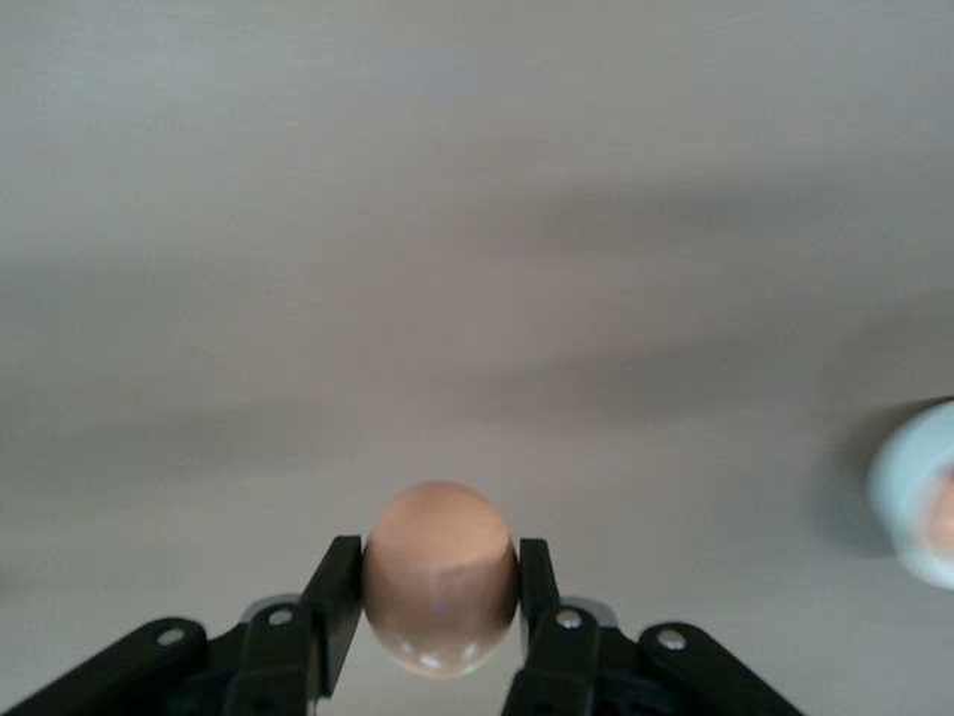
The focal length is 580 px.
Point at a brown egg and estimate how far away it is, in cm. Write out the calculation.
Location: (438, 588)
Opposite edges: (439, 482), (439, 676)
Size in pixels = 676 − 482 = 194 px
True size ≈ 4.9 cm
Depth = focal length × true size ÷ size in pixels = 580 × 4.9 ÷ 194 = 14.6 cm
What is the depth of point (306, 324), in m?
0.308
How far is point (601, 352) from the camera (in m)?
0.320
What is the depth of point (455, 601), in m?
0.137
